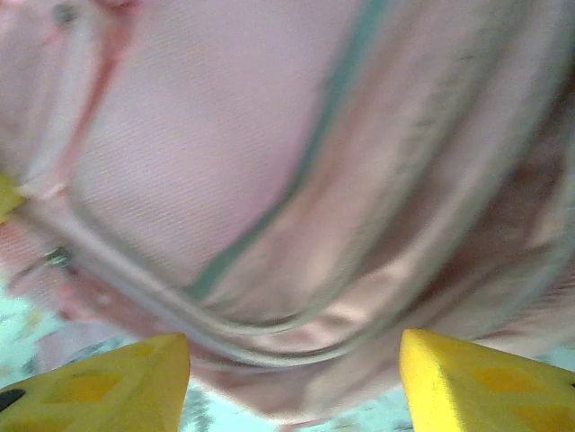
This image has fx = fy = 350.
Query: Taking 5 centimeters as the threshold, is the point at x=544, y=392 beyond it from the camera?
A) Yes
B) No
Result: A
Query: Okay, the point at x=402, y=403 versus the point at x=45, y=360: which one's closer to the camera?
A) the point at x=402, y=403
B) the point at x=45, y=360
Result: A
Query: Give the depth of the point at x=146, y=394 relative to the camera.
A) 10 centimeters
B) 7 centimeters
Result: B
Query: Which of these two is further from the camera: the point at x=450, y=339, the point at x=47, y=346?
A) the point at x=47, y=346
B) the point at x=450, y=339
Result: A
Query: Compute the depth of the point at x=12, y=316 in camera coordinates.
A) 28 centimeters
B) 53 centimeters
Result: A
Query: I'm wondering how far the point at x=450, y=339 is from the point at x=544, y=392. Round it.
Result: 2 centimeters
